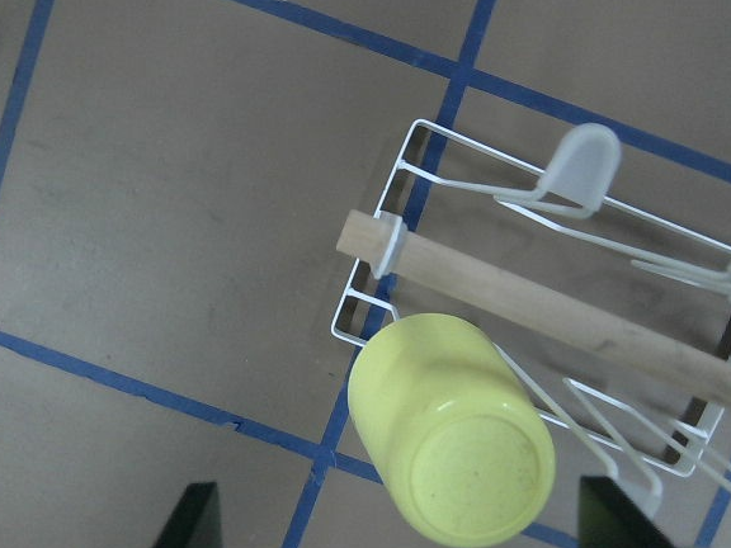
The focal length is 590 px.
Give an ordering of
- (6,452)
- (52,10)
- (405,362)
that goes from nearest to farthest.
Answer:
(405,362), (52,10), (6,452)

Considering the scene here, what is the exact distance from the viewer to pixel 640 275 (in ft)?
1.135

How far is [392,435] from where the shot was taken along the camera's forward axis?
204mm

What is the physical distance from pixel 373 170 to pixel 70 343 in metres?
0.208

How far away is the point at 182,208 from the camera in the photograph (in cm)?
34.2

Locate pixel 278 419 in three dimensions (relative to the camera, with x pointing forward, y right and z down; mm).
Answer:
(355, -53, 88)

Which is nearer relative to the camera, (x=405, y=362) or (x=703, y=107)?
(x=405, y=362)

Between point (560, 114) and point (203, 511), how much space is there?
291 mm

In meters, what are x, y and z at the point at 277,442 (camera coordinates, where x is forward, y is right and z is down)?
(0.356, -0.054, 0.102)

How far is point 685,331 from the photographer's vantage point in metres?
0.349

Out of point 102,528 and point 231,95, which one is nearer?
point 231,95

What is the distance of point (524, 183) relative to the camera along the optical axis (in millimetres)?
339

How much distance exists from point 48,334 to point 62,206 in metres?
0.077

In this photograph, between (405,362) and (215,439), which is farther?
(215,439)

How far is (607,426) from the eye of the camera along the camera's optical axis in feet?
1.163

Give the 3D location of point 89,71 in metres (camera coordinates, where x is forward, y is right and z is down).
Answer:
(0.335, -0.158, -0.116)

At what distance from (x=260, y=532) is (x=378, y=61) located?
290 mm

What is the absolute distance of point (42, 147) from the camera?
0.339 m

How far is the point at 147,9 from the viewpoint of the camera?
0.331 m

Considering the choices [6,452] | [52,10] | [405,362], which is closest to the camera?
[405,362]

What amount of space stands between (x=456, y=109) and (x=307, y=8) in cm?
10.1

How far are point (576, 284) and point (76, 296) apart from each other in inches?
11.60

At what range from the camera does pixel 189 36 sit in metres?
0.333
